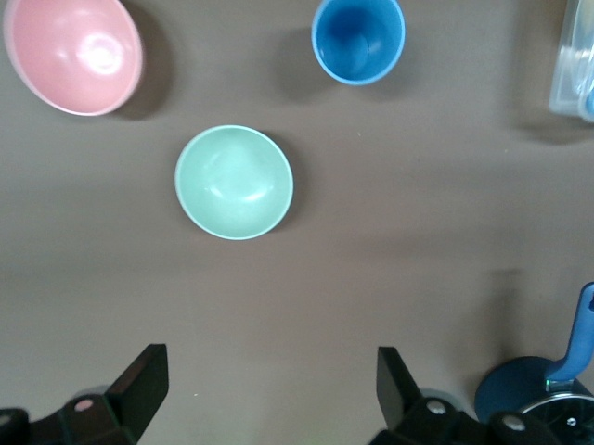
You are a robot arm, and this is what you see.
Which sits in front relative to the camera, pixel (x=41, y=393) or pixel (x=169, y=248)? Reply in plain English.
pixel (x=169, y=248)
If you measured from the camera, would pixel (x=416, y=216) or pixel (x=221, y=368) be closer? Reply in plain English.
Pixel (x=416, y=216).
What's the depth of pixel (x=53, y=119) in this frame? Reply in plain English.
Approximately 44.5 cm.
